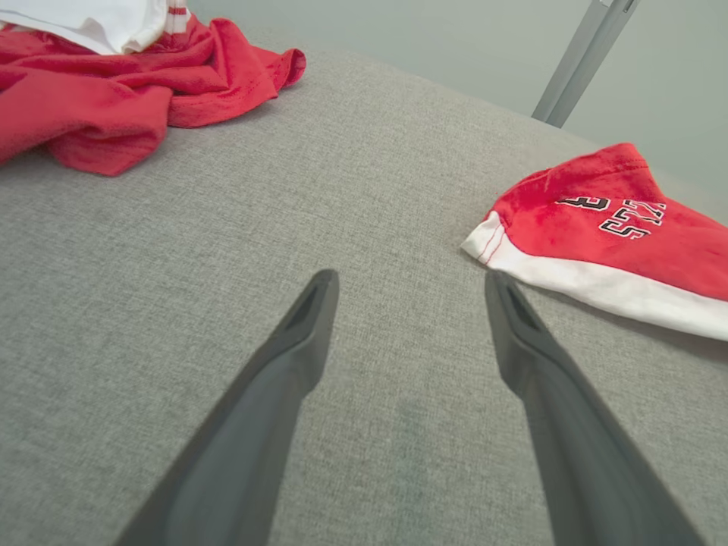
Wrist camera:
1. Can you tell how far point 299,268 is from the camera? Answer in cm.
17.4 centimetres
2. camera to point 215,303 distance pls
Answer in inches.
6.2 inches
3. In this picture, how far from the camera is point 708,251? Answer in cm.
17.7 centimetres
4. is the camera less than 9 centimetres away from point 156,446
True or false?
false
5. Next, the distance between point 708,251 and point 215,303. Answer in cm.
24.6 centimetres
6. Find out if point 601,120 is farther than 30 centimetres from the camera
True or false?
true
